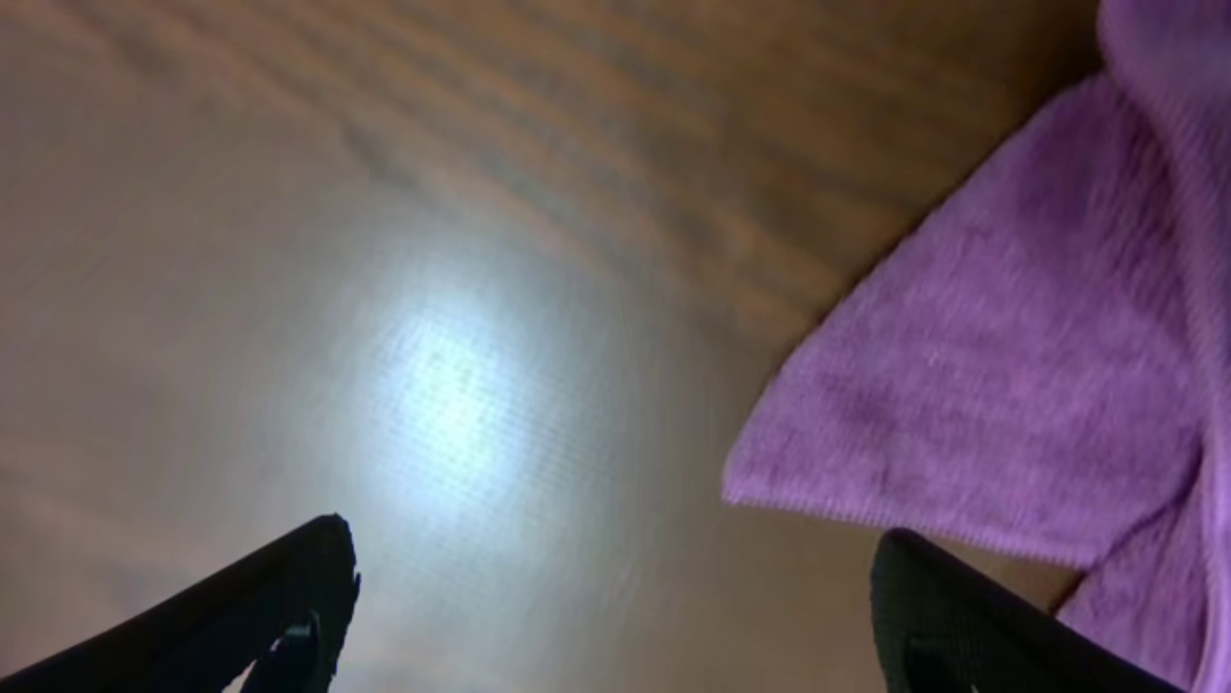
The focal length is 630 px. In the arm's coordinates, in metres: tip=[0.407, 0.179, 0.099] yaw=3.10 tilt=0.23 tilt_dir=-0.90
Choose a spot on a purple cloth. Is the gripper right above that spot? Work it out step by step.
Purple cloth: at (993, 412)
Where the gripper would land: (662, 369)
Offset right in the picture ≈ 0.098 m
Offset up in the picture ≈ -0.008 m
Picture right, in the arm's axes = (cos(yaw), sin(yaw)) = (cos(3.10), sin(3.10)) = (-0.999, 0.042)
Picture up, in the arm's axes = (-sin(yaw), cos(yaw)) = (-0.042, -0.999)
Move = offset right * picture right + offset up * picture up = 0.098 * (-0.999, 0.042) + (-0.008) * (-0.042, -0.999) = (-0.098, 0.012) m
Target = tip + move = (0.407, 0.179) + (-0.098, 0.012) = (0.309, 0.191) m
Length of the move = sqrt((-0.098)^2 + 0.012^2) = 0.099 m
Lined up (within 0.02 m)? 0.099 >= 0.02, so no
